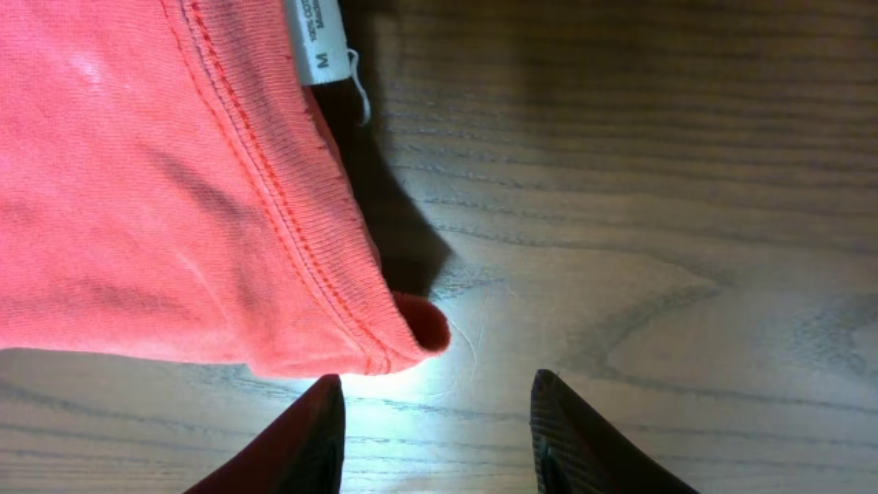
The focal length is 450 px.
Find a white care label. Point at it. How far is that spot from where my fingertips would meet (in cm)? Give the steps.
Where the fingertips would meet: pixel (434, 408), depth ≈ 9.5 cm
White care label: pixel (316, 26), depth ≈ 11.2 cm
Ahead = object depth - fingertip depth = 11.2 - 9.5 = 1.7 cm
Right of the fingertips ≈ -3.0 cm
Down from the fingertips ≈ -9.0 cm
Total distance = sqrt(ahead^2 + right^2 + down^2) = sqrt(1.7^2 + (-3.0)^2 + (-9.0)^2) = 9.6 cm
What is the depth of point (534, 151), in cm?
13.8
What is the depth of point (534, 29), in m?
0.124
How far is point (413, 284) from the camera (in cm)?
15.7
